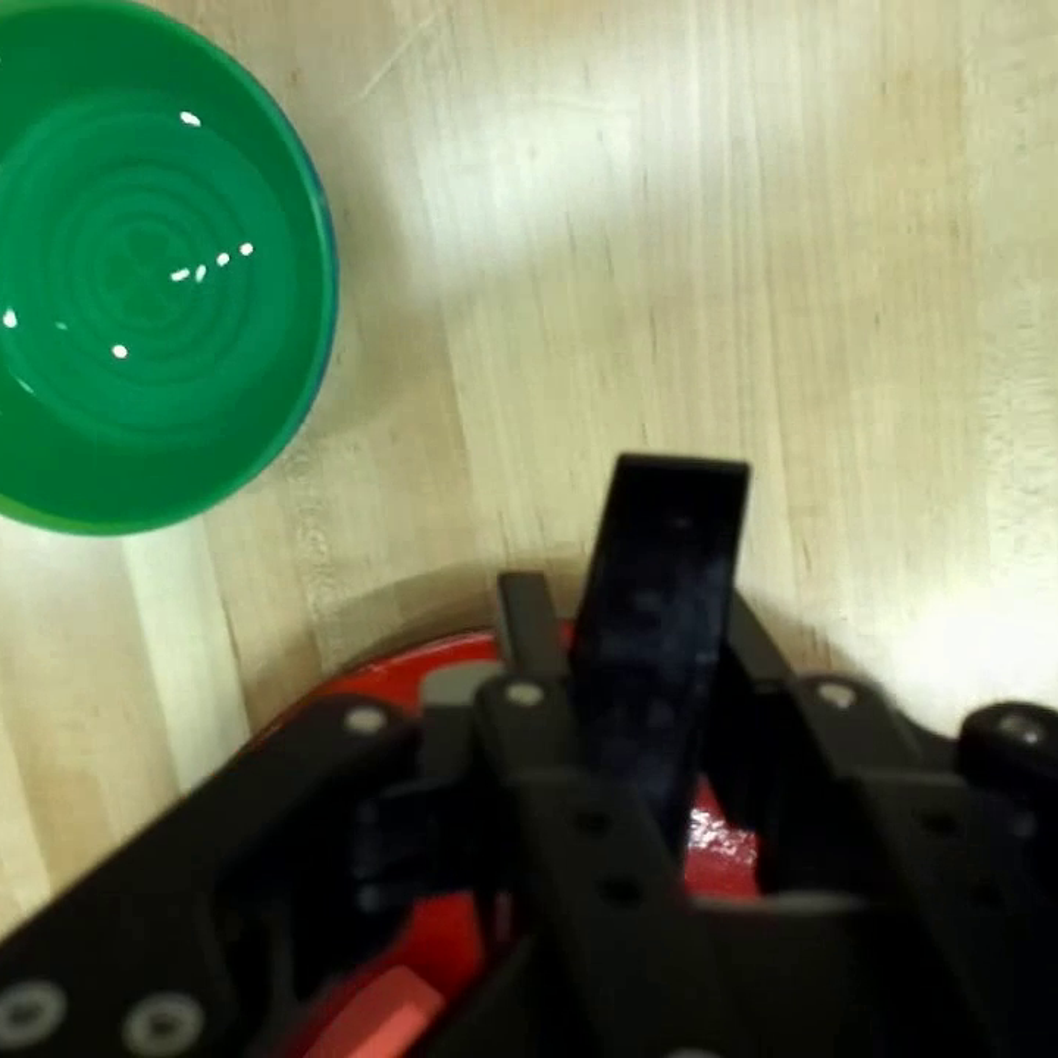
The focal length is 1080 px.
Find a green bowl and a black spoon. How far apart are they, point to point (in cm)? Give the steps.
Green bowl: at (83, 279), depth ≈ 28.8 cm
Black spoon: at (666, 516), depth ≈ 14.9 cm
Gap across the image ≈ 14.1 cm
Depth gap = 28.8 − 14.9 = 13.9 cm
Total distance = √(gap across the image² + depth gap²) = √(14.1² + 13.9²) = 19.8 cm
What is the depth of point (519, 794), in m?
0.101
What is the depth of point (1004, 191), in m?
0.261
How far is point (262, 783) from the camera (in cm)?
10.7
